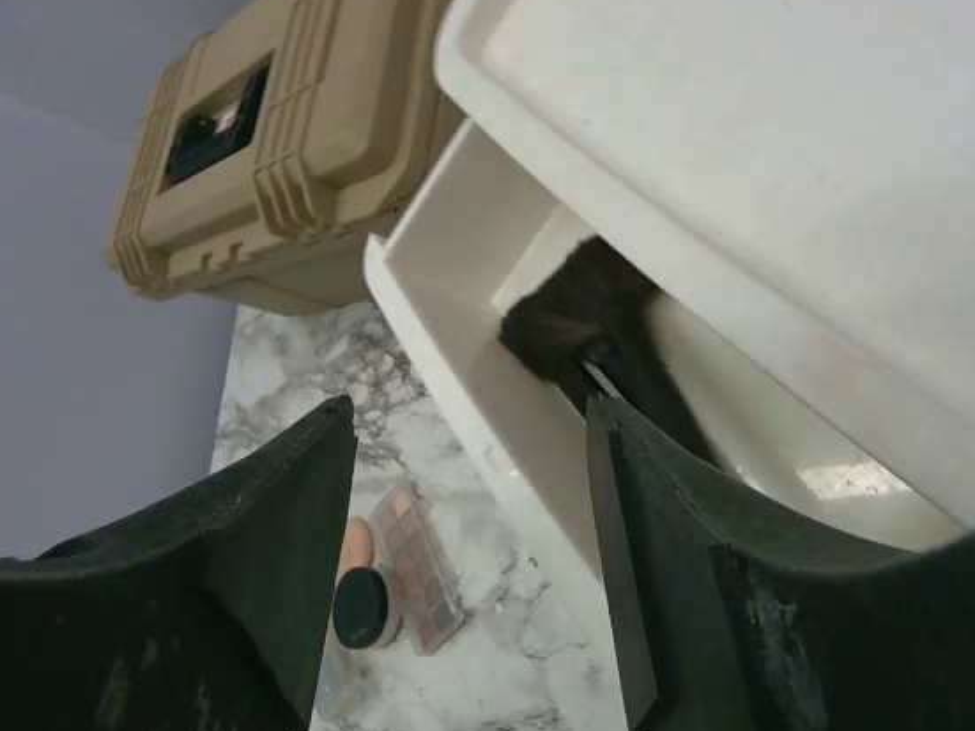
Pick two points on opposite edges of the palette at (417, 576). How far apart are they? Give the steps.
Actual span ≈ 12.9 cm
Endpoints: (387, 496), (443, 643)
Span in the image = √((443 − 387)² + (643 − 496)²) = 157 px
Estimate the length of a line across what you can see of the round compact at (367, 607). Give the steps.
Actual span ≈ 6.1 cm
Endpoints: (367, 567), (367, 648)
Span in the image = 648 − 567 = 81 px
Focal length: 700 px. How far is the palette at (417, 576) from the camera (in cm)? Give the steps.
Distance from the camera = focal length × actual span / span in the image = 700 × 12.9 / 157 = 57.5 cm
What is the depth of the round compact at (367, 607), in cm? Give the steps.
Distance from the camera = focal length × actual span / span in the image = 700 × 6.1 / 81 = 52.7 cm
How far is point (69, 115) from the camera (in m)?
0.85
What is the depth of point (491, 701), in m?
0.47
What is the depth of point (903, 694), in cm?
4.0
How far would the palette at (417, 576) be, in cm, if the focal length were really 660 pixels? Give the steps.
Distance from the camera = focal length × actual span / span in the image = 660 × 12.9 / 157 = 54.2 cm
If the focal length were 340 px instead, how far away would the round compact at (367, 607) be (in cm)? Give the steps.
Distance from the camera = focal length × actual span / span in the image = 340 × 6.1 / 81 = 25.6 cm
